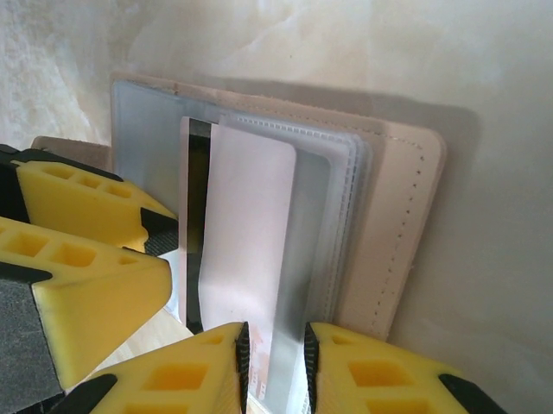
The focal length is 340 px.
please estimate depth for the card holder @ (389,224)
8.1 cm

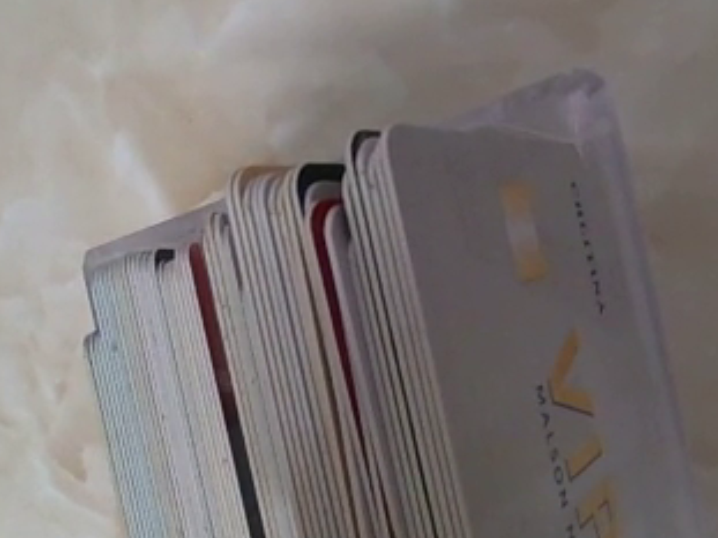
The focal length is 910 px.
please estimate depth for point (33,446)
24.2 cm

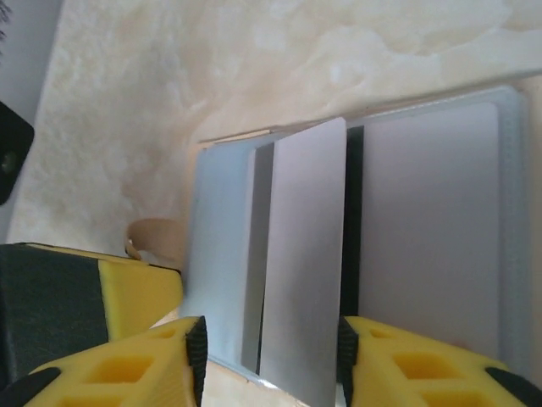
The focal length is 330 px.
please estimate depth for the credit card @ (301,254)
10.9 cm

